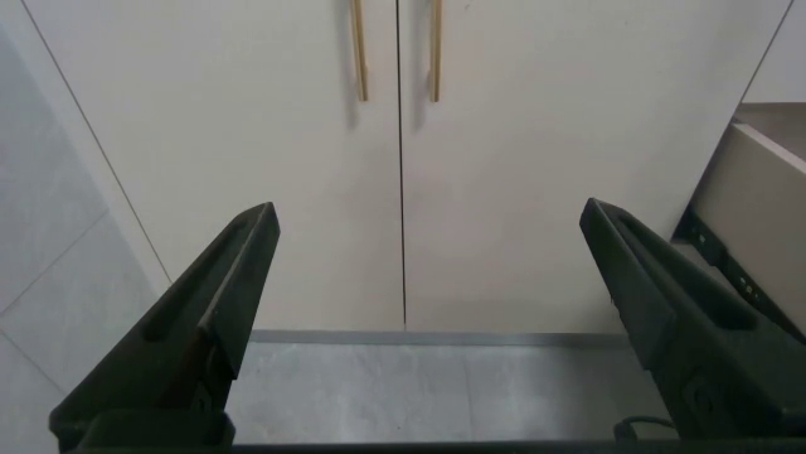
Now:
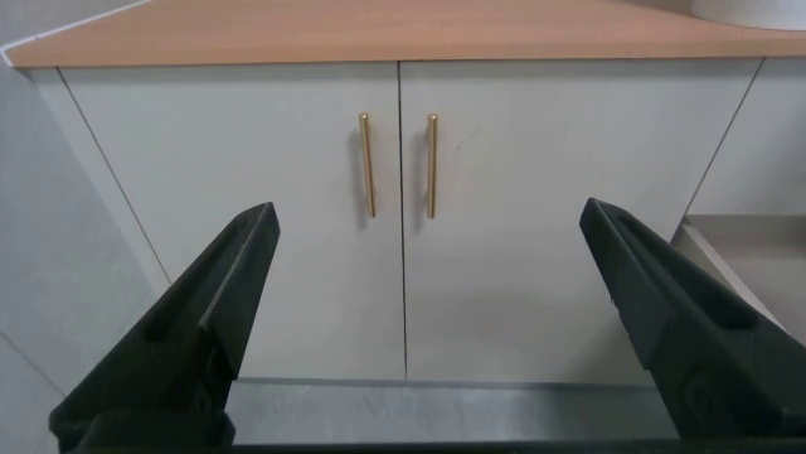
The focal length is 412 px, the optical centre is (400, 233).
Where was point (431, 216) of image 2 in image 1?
[434, 100]
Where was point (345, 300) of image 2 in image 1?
[335, 226]
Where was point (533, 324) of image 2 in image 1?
[551, 258]
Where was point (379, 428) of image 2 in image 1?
[375, 387]
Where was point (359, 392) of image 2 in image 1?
[353, 351]
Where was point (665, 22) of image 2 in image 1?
out of view
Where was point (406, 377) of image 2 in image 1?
[404, 328]
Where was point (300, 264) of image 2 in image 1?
[281, 176]
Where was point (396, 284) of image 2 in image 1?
[393, 203]
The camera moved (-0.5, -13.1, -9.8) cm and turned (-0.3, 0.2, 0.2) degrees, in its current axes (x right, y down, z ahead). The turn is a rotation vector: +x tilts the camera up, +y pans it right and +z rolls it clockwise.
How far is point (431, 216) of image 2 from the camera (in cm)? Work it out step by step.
Match in image 1: (434, 100)
Lens distortion: small
With the camera's turn undone = (434, 100) rotated by (0.3, -0.2, -0.2) degrees = (432, 98)
Parallax in y = 98 - 216 = -118 px
Pixels from centre = 98 - 233 = -135 px
Depth = (focal length × move down - pixels from centre × move ahead) / parallax = (412 × (-13.1) - (-135) × (-9.8)) / (-118) = (-5397.2 - 1323) / (-118) = -6720.2 / (-118) = 57.0 cm
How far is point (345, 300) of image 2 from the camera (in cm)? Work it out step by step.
Match in image 1: (335, 226)
Lens distortion: small
With the camera's turn undone = (335, 226) rotated by (0.3, -0.2, -0.2) degrees = (333, 224)
Parallax in y = 224 - 300 = -76 px
Pixels from centre = 224 - 233 = -9 px
Depth = (focal length × move down - pixels from centre × move ahead) / parallax = (412 × (-13.1) - (-9) × (-9.8)) / (-76) = (-5397.2 - 88.2) / (-76) = -5485.4 / (-76) = 72.2 cm
